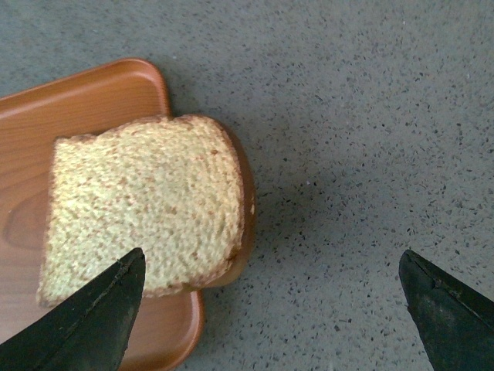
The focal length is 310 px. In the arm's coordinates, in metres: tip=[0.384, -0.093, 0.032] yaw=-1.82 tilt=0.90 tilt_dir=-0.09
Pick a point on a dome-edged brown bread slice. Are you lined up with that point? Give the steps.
Dome-edged brown bread slice: pixel (162, 185)
Going straight down, the gripper lands at: (288, 280)
Error right in the picture ≈ -0.070 m
Error up in the picture ≈ 0.051 m
Picture right, in the arm's axes = (cos(yaw), sin(yaw)) = (cos(-1.82), sin(-1.82)) = (-0.247, -0.969)
Picture up, in the arm's axes = (-sin(yaw), cos(yaw)) = (0.969, -0.247)
Move = error right · picture right + error up · picture up = -0.070 · (-0.247, -0.969) + 0.051 · (0.969, -0.247) = (0.067, 0.055) m
Goal = tip + move = (0.384, -0.093) + (0.067, 0.055) = (0.451, -0.038) m
Distance to move = √(0.067² + 0.055²) = 0.087 m
Lined up (within 0.02 m)? 0.087 ≥ 0.02, so no
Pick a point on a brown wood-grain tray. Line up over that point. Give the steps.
Brown wood-grain tray: pixel (93, 100)
Going straight down, the gripper lands at: (288, 280)
Error right in the picture ≈ -0.147 m
Error up in the picture ≈ 0.134 m
Picture right, in the arm's axes = (cos(yaw), sin(yaw)) = (cos(-1.82), sin(-1.82)) = (-0.247, -0.969)
Picture up, in the arm's axes = (-sin(yaw), cos(yaw)) = (0.969, -0.247)
Move = error right · picture right + error up · picture up = -0.147 · (-0.247, -0.969) + 0.134 · (0.969, -0.247) = (0.166, 0.109) m
Goal = tip + move = (0.384, -0.093) + (0.166, 0.109) = (0.550, 0.016) m
Distance to move = √(0.166² + 0.109²) = 0.199 m
Lined up to begin with (within 0.02 m)? 0.199 ≥ 0.02, so no
